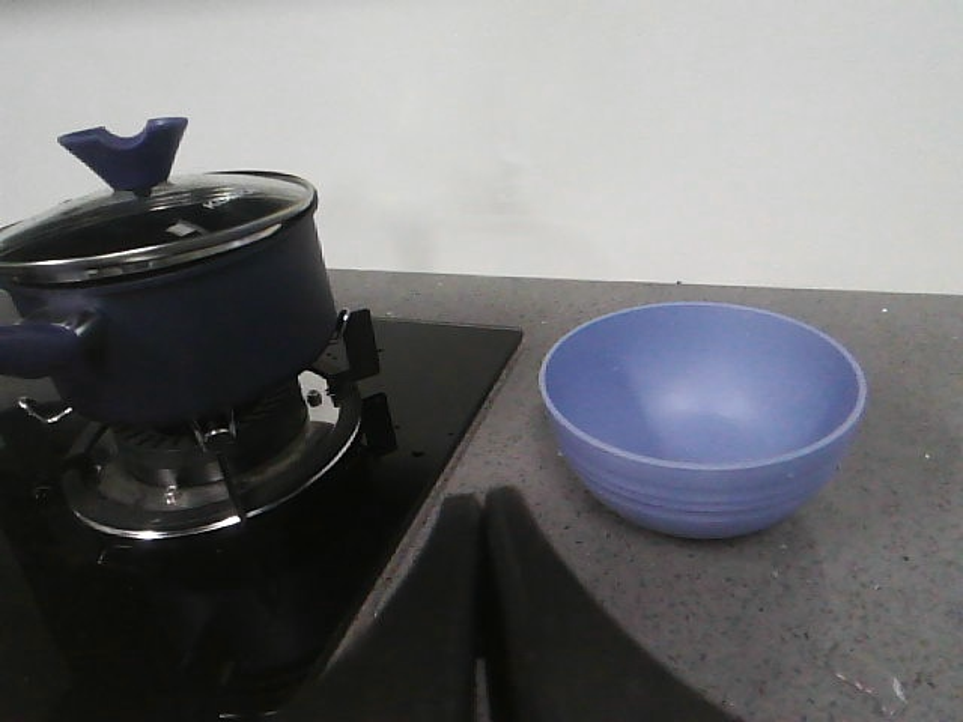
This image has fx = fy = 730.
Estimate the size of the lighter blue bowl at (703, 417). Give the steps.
Physical size ≈ 12.6 cm
Opposite edges: (552, 420), (858, 420)
Size in the image = 858 - 552 = 306 px
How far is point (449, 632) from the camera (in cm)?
7.5
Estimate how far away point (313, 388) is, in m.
0.48
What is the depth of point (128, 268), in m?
0.34
